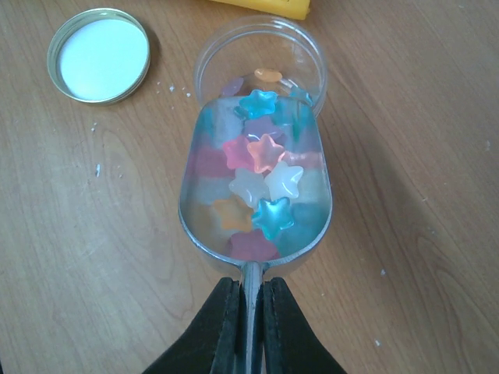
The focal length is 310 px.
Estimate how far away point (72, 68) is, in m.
0.26
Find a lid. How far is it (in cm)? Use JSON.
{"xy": [100, 54], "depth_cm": 25.8}
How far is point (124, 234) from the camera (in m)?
0.23
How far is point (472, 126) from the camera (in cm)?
23.6
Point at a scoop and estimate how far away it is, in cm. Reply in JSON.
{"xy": [204, 195], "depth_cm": 11.0}
